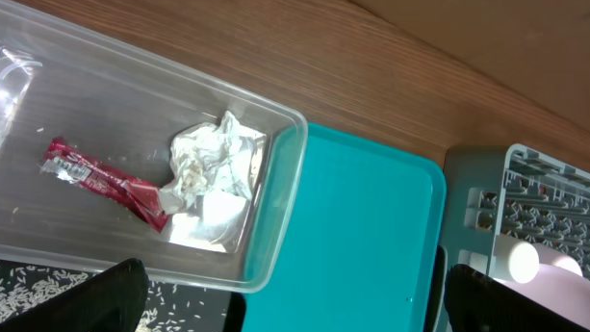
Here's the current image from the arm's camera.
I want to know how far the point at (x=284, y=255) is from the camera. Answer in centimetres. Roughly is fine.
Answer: 42cm
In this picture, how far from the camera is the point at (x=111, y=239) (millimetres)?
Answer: 345mm
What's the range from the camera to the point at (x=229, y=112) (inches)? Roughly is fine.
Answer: 14in
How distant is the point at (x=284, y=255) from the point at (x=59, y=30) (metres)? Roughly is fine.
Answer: 0.34m
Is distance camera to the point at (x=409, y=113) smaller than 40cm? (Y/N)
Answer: N
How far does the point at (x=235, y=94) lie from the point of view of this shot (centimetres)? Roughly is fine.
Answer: 31cm
